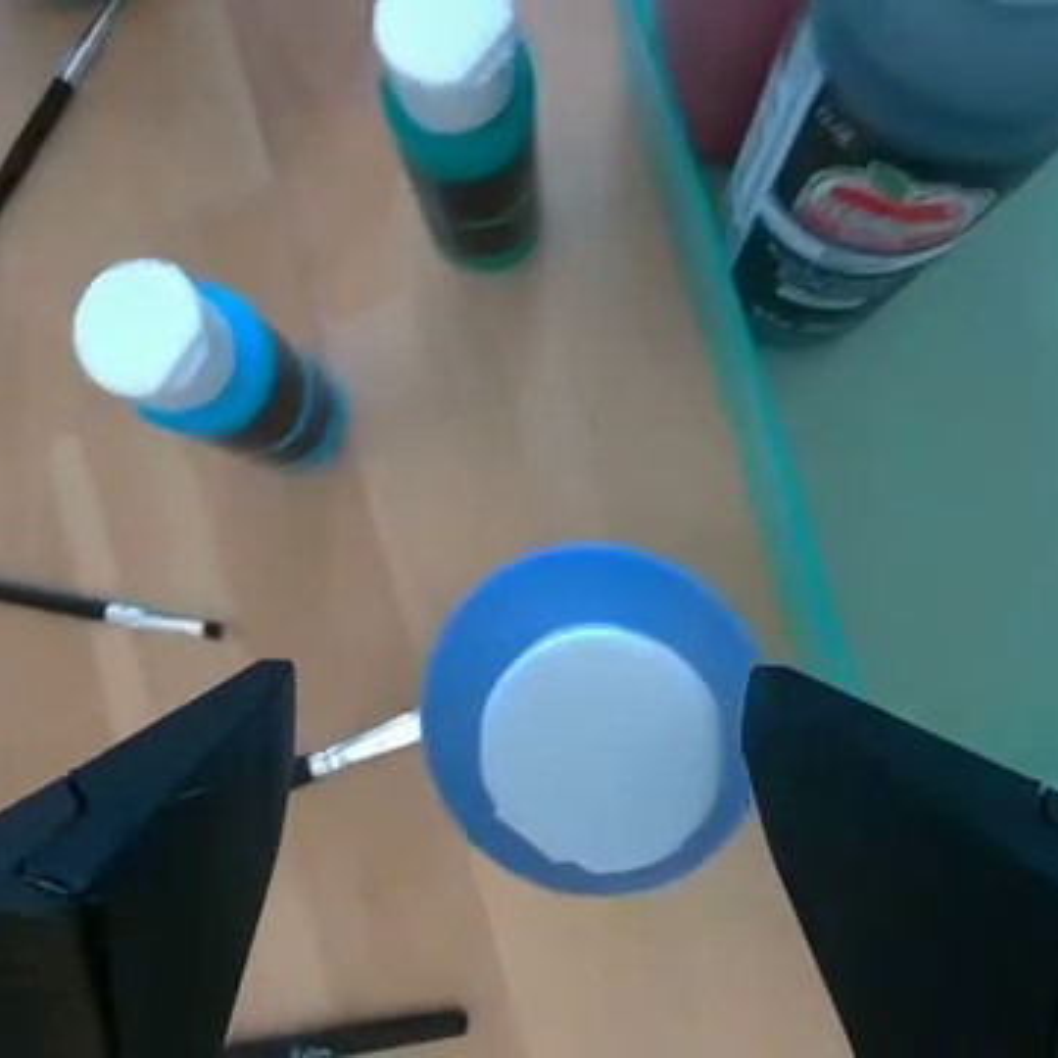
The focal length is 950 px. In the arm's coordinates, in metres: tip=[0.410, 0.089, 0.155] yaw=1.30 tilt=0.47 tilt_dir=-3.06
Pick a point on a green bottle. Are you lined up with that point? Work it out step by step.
Green bottle: at (451, 45)
Going straight down, the gripper lands at: (516, 704)
Offset right in the picture ≈ -0.016 m
Offset up in the picture ≈ 0.117 m
Picture right, in the arm's axes = (cos(yaw), sin(yaw)) = (cos(1.30), sin(1.30)) = (0.267, 0.964)
Picture up, in the arm's axes = (-sin(yaw), cos(yaw)) = (-0.964, 0.267)
Move = offset right * picture right + offset up * picture up = -0.016 * (0.267, 0.964) + 0.117 * (-0.964, 0.267) = (-0.117, 0.016) m
New position = tip + move = (0.410, 0.089) + (-0.117, 0.016) = (0.293, 0.105) m
Length of the move = sqrt((-0.117)^2 + 0.016^2) = 0.118 m
Lined up (within 0.02 m)? 0.118 >= 0.02, so no
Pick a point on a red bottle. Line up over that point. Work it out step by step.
Red bottle: at (703, 72)
Going straight down, the gripper lands at: (516, 704)
Offset right in the picture ≈ 0.036 m
Offset up in the picture ≈ 0.139 m
Picture right, in the arm's axes = (cos(yaw), sin(yaw)) = (cos(1.30), sin(1.30)) = (0.267, 0.964)
Picture up, in the arm's axes = (-sin(yaw), cos(yaw)) = (-0.964, 0.267)
Move = offset right * picture right + offset up * picture up = 0.036 * (0.267, 0.964) + 0.139 * (-0.964, 0.267) = (-0.124, 0.072) m
New position = tip + move = (0.410, 0.089) + (-0.124, 0.072) = (0.286, 0.161) m
Length of the move = sqrt((-0.124)^2 + 0.072^2) = 0.143 m
Already lined up (within 0.02 m)? 0.143 >= 0.02, so no
